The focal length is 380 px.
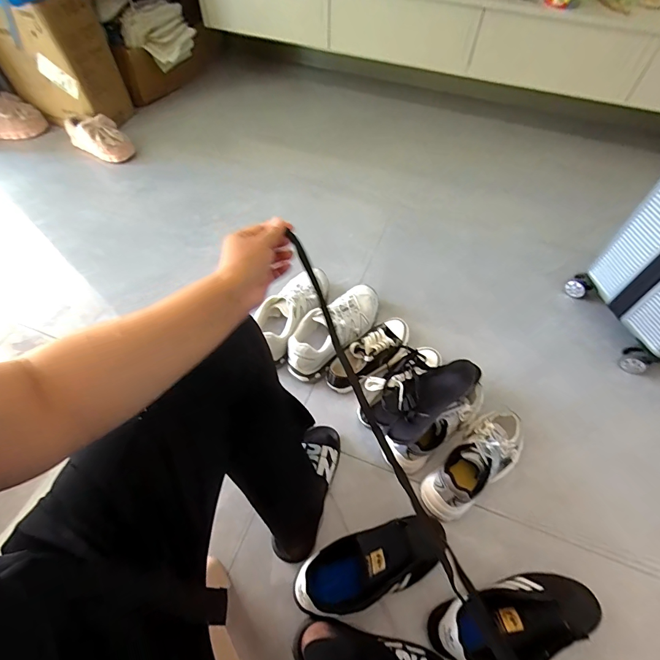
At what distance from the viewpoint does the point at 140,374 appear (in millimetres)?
366

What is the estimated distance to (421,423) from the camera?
0.723m

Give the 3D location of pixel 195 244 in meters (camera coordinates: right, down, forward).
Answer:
(-0.493, -0.314, 1.409)

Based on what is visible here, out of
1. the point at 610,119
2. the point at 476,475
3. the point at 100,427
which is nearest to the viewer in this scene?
the point at 100,427

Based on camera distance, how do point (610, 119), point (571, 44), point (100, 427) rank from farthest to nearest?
1. point (610, 119)
2. point (571, 44)
3. point (100, 427)

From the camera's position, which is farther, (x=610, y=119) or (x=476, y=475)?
(x=610, y=119)

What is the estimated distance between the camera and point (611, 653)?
2.151 feet

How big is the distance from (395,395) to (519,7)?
1330mm

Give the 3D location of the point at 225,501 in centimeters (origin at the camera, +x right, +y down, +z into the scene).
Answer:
(-19.8, 32.5, 72.6)

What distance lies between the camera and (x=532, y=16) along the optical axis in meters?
1.252

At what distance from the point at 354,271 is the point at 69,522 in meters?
0.909

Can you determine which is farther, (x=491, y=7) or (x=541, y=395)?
(x=491, y=7)

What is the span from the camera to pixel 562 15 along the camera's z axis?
123.7cm

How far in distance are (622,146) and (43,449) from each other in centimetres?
237.1

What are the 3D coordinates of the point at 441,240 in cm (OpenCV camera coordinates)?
(36.4, -29.2, 124.6)

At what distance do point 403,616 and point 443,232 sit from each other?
1.040 meters

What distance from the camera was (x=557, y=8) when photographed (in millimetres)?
1220

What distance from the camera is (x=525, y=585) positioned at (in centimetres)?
65.6

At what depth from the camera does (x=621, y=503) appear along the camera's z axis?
84.4 cm

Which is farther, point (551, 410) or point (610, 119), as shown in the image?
point (610, 119)

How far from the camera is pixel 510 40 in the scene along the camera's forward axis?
1328 mm

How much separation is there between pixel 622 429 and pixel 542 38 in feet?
4.318

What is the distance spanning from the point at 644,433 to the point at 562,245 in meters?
0.633
